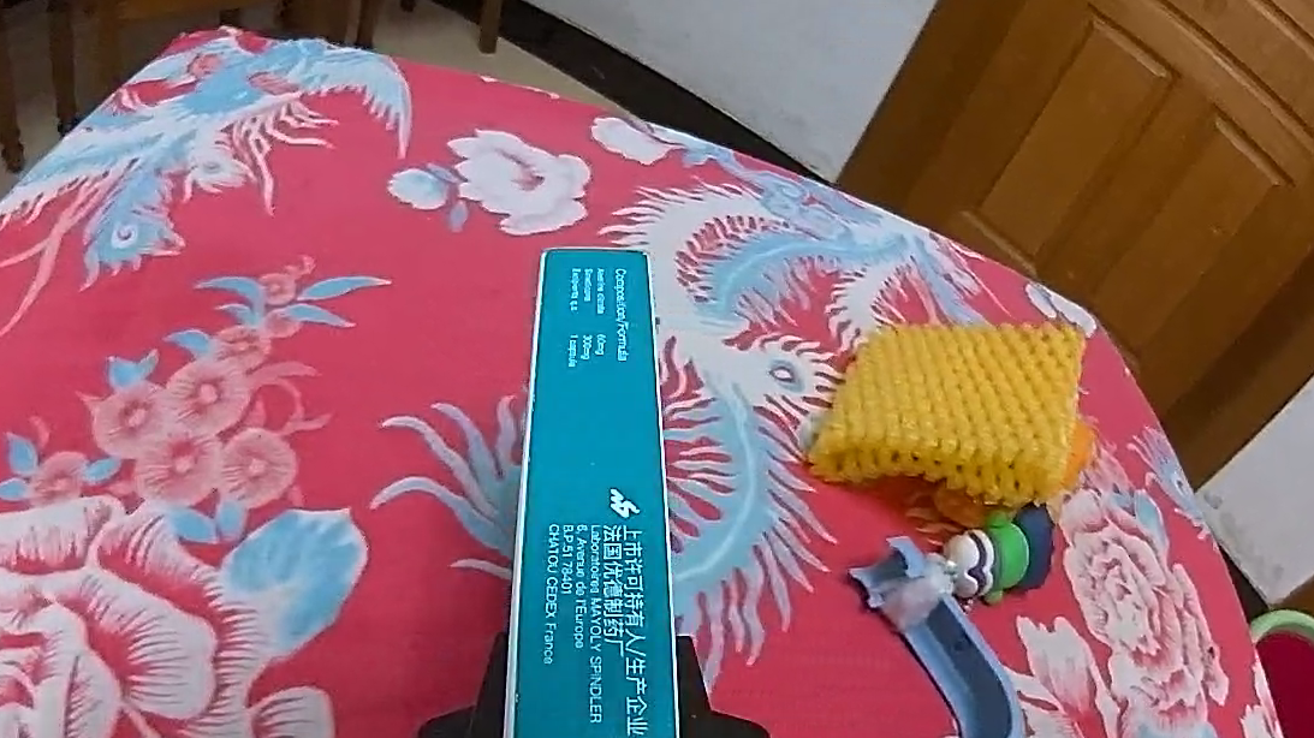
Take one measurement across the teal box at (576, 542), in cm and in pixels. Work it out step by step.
Real size ≈ 1.9 cm
Edges: (516, 542), (669, 542)
Size in pixels = 669 - 516 = 153 px
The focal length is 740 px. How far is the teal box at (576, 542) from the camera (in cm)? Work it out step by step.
Distance from the camera = focal length × real size / size in pixels = 740 × 1.9 / 153 = 9.2 cm
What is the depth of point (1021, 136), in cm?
125.7
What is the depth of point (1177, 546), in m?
0.282
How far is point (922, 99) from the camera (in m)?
1.179
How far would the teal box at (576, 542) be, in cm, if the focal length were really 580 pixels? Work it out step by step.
Distance from the camera = focal length × real size / size in pixels = 580 × 1.9 / 153 = 7.2 cm
